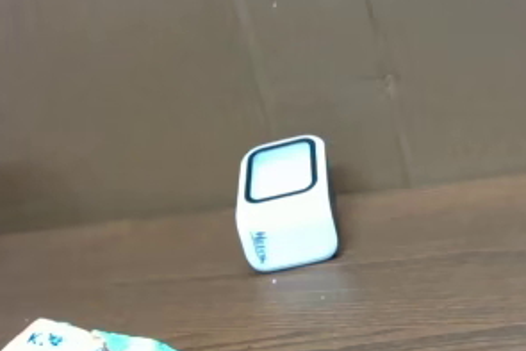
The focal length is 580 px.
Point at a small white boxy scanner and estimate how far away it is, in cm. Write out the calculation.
Position in the image: (284, 212)
Endpoints: (236, 211), (330, 197)
Size in pixels = sqrt((330 - 236)**2 + (211 - 197)**2) = 95 px
Physical size ~ 8.9 cm
Distance from the camera = focal length * physical size / size in pixels = 580 * 8.9 / 95 = 54.3 cm
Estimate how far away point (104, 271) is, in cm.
65.8
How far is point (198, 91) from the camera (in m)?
0.68
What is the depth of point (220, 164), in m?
0.72
